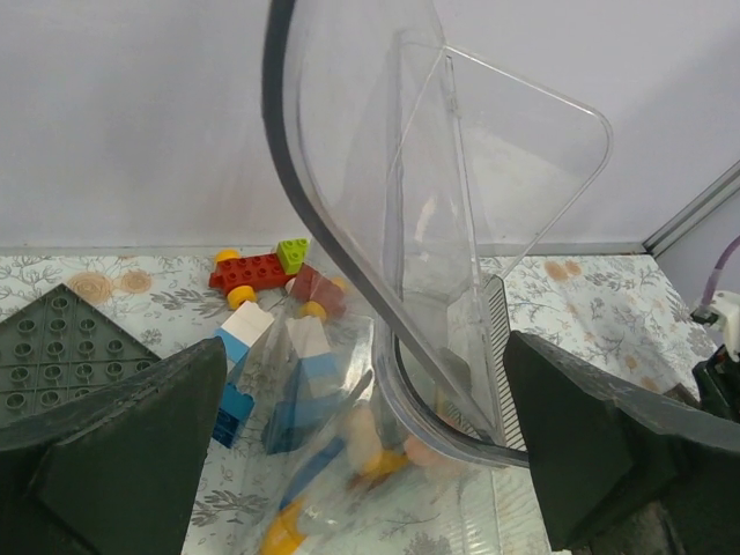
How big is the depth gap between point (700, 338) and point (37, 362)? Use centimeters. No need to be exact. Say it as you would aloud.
thirty-six centimetres
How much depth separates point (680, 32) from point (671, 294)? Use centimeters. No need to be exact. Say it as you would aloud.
thirty centimetres
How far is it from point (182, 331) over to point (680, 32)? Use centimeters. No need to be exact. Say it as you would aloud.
fifty-nine centimetres
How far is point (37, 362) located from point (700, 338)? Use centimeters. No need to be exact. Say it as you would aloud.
eighty-seven centimetres
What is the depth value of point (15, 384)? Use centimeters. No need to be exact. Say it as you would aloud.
thirty-nine centimetres
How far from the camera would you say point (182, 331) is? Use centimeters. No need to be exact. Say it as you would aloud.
forty-seven centimetres
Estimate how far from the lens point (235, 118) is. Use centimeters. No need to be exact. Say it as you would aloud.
forty-three centimetres
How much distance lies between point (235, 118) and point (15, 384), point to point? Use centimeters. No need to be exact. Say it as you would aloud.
twenty-eight centimetres
